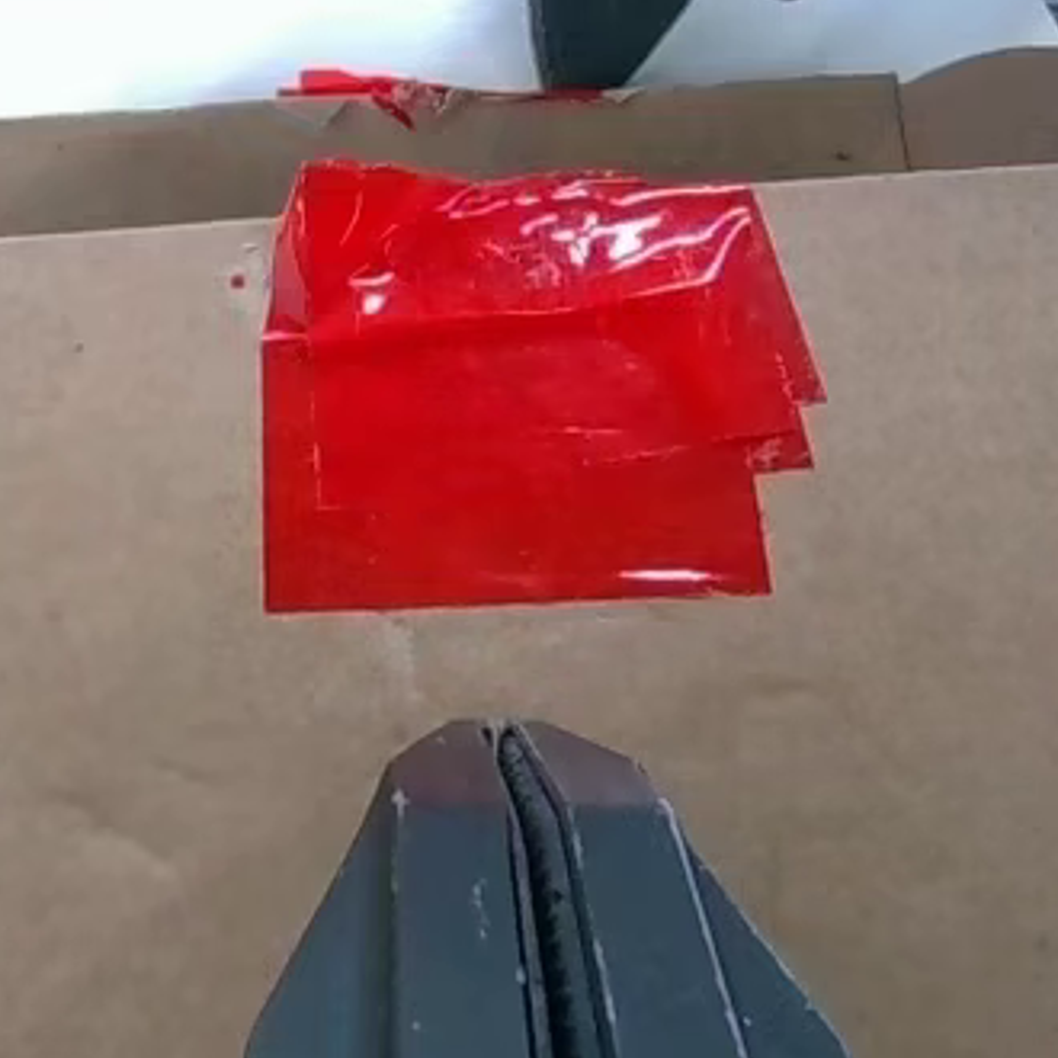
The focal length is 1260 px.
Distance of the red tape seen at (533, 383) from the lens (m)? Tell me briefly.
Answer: The estimated depth of the red tape seen at (533, 383) from the camera is 0.12 meters.
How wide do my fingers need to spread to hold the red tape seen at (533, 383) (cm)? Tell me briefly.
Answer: The breadth of the red tape seen at (533, 383) is about 5 centimeters.
